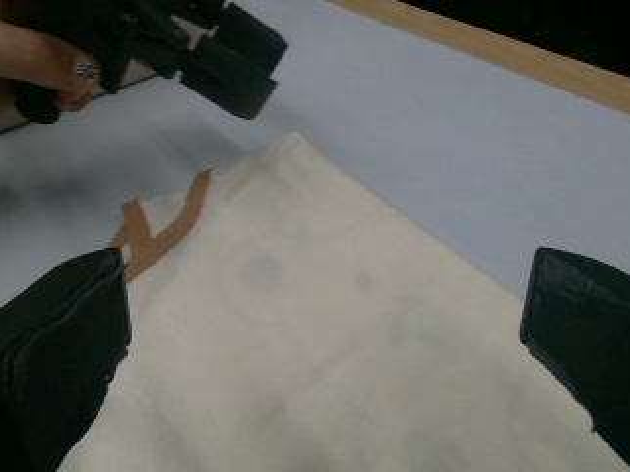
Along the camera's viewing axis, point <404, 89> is 34.5 centimeters out.
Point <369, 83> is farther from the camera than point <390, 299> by 14.4 centimeters.
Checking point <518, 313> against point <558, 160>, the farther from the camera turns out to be point <558, 160>.
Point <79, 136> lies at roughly 31.2 centimeters from the camera.
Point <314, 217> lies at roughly 25.0 centimeters from the camera.
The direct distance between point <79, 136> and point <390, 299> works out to 26.0 centimeters.
